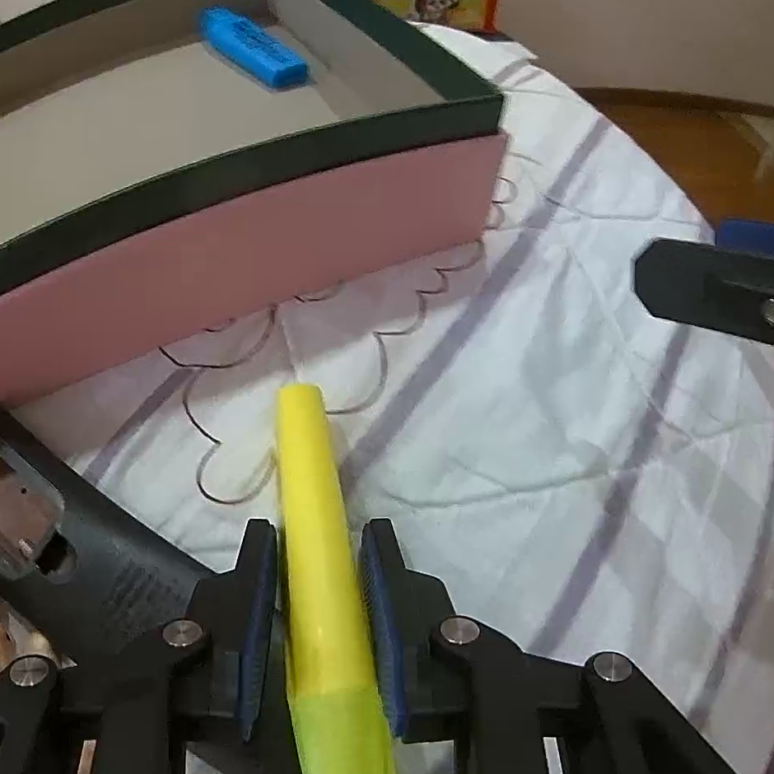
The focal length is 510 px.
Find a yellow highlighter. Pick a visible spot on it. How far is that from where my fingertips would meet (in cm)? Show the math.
Where the fingertips would meet: at (311, 536), depth ≈ 13.1 cm
Yellow highlighter: at (341, 730), depth ≈ 7.7 cm
Forward = object depth − fingertip depth = 7.7 − 13.1 = -5.4 cm
Right of the fingertips ≈ 0.5 cm
Down from the fingertips ≈ 2.4 cm
Straight-line distance = √(forward² + right² + down²) = √((-5.4)² + 0.5² + 2.4²) = 5.9 cm
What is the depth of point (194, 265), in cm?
13.0
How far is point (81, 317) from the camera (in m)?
0.128
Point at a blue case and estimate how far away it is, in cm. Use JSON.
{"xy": [226, 32], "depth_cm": 21.9}
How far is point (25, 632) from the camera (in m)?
0.111
